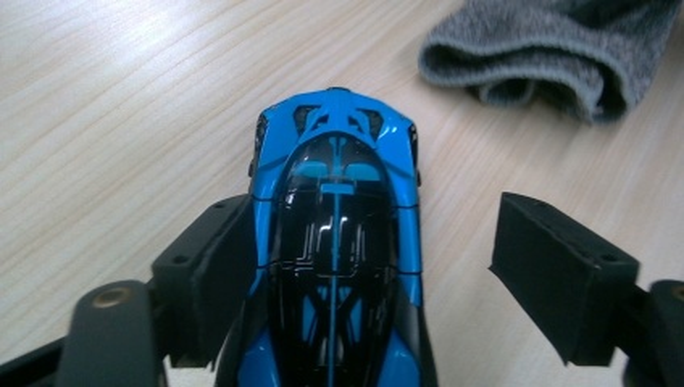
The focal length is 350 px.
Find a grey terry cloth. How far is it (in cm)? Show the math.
Position in the image: (571, 52)
Edges: (420, 61), (657, 61)
Size in pixels = 657 - 420 = 237 px
True size ≈ 11.0 cm
Distance from the camera = focal length · true size / size in pixels = 350 · 11.0 / 237 = 16.2 cm
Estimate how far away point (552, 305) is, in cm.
7.1
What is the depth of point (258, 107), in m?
0.17
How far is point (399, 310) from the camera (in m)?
0.11
